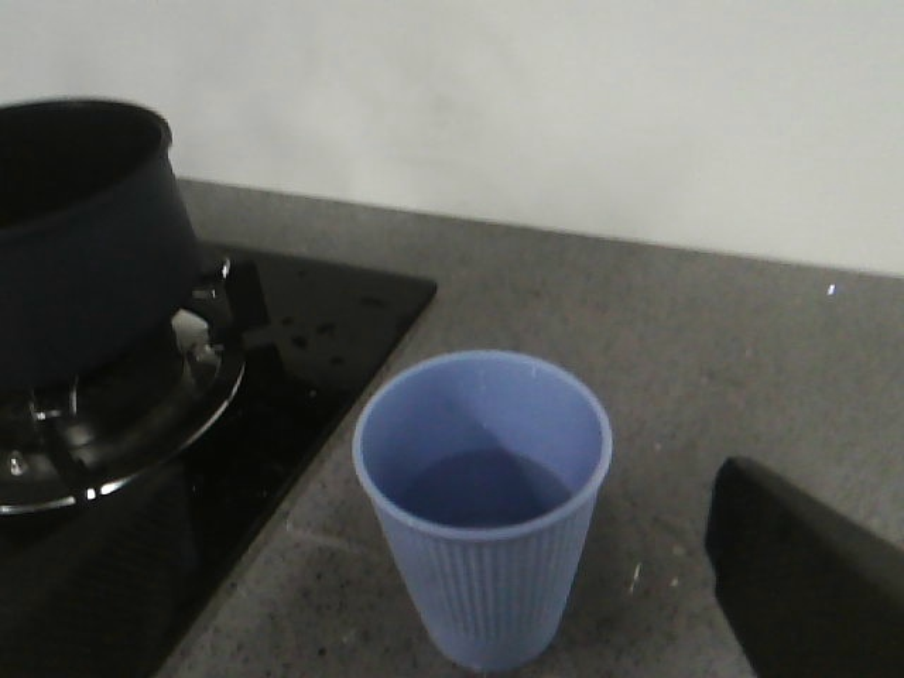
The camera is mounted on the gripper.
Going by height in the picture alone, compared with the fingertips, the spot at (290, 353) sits higher.
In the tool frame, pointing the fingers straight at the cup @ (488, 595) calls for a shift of 0.4 inches to the right and 3.2 inches down.
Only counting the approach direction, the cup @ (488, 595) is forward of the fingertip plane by 2.8 inches.
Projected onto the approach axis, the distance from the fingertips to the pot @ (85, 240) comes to 7.4 inches.
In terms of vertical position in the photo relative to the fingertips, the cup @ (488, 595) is further down.
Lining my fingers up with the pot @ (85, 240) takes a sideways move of 6.0 inches to the left.
